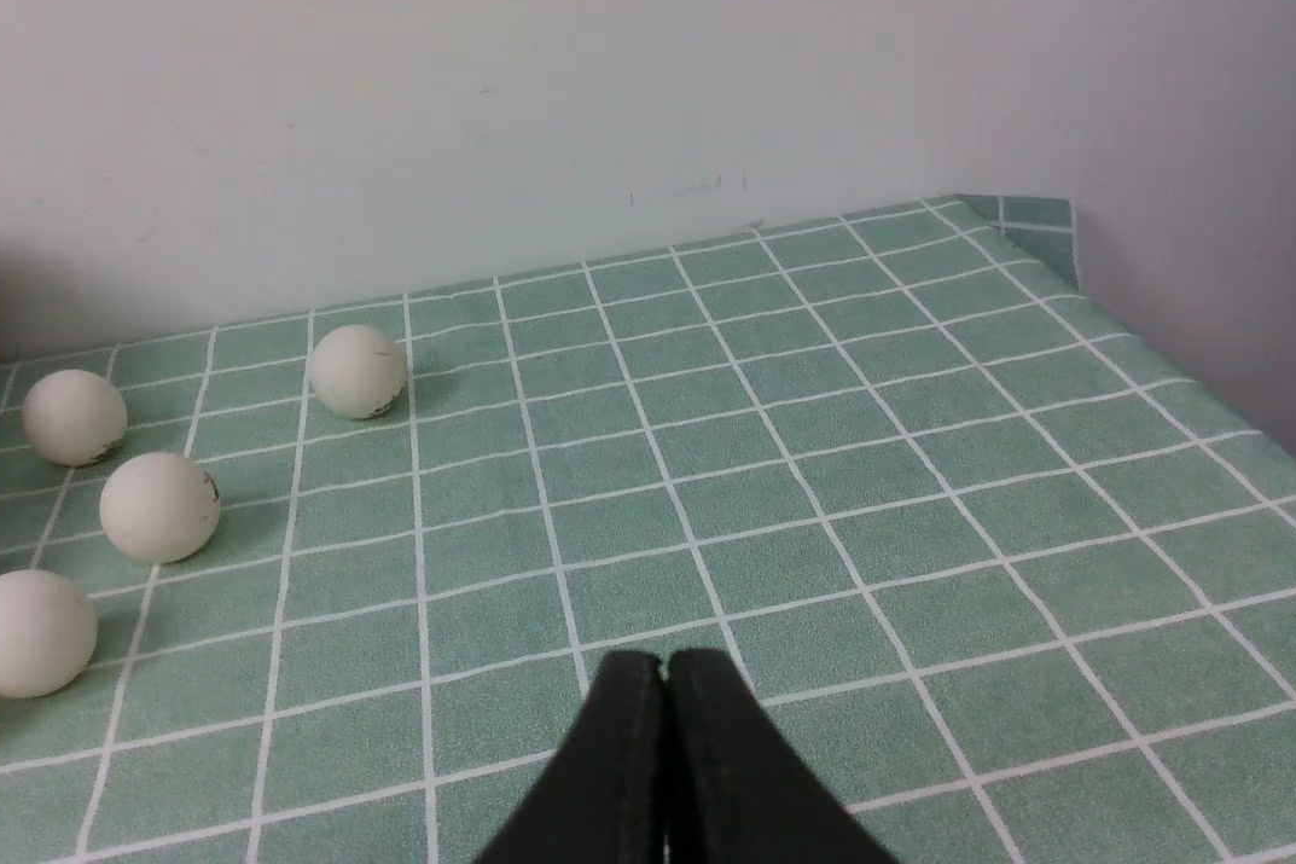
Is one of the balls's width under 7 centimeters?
yep
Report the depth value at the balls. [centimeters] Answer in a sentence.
The distance from the camera to the balls is 39.0 centimeters.
